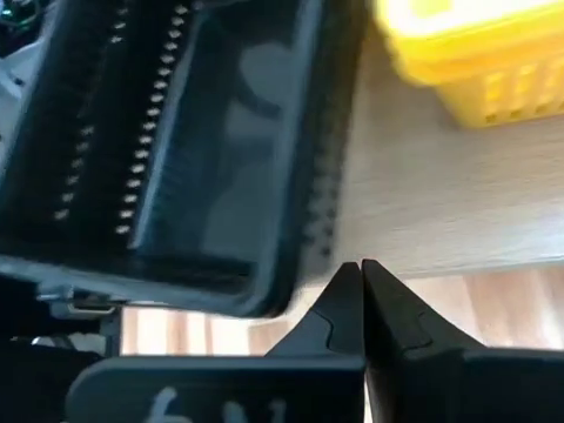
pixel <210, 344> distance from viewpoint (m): 0.331
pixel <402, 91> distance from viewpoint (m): 0.147
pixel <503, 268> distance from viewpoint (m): 0.118
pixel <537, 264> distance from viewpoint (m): 0.113
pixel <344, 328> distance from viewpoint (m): 0.066
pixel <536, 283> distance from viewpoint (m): 0.230
